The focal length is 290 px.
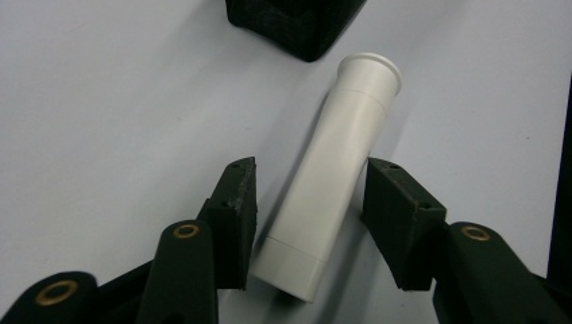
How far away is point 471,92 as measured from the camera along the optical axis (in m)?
0.14

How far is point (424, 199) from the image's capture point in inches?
2.69

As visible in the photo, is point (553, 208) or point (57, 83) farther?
point (57, 83)

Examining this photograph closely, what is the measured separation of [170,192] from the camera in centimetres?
11.9

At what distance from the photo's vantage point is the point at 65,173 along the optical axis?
123mm

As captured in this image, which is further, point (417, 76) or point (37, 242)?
point (417, 76)

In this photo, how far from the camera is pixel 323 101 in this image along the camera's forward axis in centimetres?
13.7

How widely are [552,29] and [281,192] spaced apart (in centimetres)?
17.0

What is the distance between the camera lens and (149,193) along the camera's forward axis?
11.9 cm

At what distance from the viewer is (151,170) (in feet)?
0.40

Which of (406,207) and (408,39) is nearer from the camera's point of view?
(406,207)

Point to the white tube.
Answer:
(327,180)

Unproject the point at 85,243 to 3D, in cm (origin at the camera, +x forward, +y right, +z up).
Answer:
(11.1, -7.7, -3.1)

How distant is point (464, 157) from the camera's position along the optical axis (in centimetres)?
12.4

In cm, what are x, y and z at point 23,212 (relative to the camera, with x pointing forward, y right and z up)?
(11.6, -10.5, -2.0)

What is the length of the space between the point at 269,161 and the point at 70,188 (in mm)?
83

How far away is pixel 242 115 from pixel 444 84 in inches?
3.86

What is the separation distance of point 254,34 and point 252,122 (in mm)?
55
